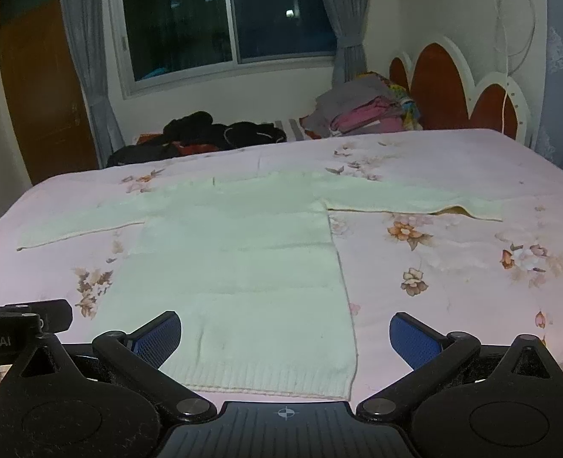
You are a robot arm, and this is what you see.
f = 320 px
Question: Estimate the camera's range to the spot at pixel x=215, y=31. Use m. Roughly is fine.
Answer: 1.96 metres.

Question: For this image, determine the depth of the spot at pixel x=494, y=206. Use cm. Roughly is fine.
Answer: 56 centimetres.

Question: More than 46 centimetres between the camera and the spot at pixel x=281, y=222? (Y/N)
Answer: Y.

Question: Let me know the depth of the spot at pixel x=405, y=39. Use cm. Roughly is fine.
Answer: 186 centimetres.

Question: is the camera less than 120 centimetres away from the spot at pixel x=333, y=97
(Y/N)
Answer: N.

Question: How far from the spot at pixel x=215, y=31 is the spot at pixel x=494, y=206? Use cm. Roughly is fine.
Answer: 218 centimetres.

